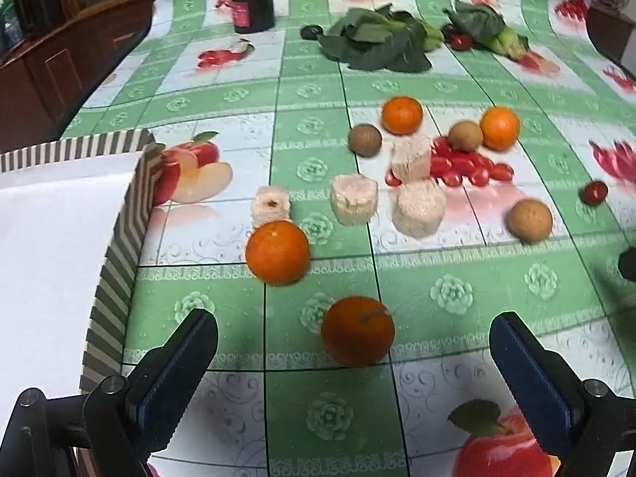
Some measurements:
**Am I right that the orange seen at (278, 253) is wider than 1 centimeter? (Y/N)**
Y.

